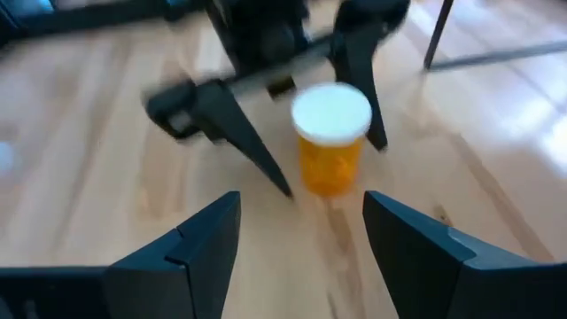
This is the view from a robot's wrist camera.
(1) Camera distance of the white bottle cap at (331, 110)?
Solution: 16.5 cm
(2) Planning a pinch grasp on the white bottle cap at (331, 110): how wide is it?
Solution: 4.5 cm
